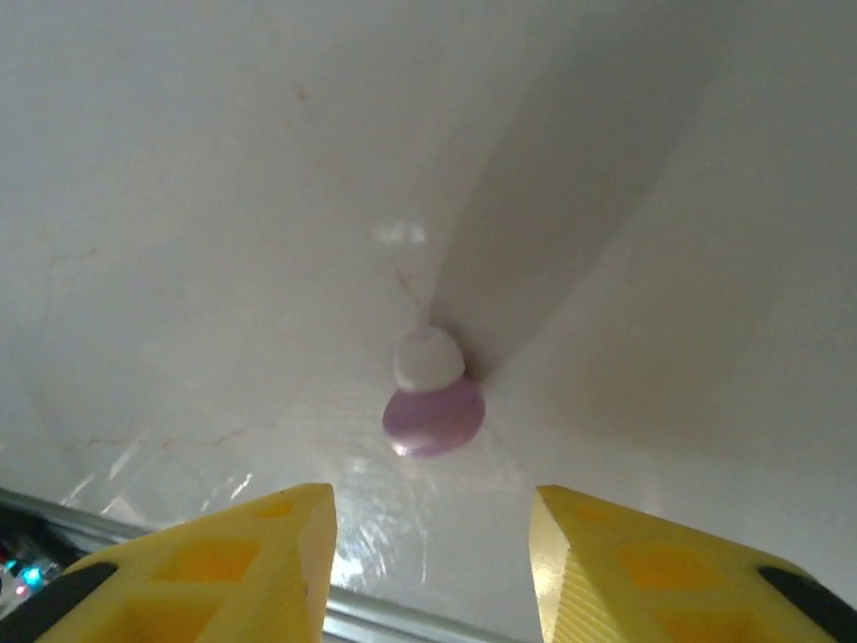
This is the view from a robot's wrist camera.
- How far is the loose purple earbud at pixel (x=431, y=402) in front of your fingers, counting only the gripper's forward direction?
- 1 centimetre
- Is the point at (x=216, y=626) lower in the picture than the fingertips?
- yes
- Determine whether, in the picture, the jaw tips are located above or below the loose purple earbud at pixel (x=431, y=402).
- below
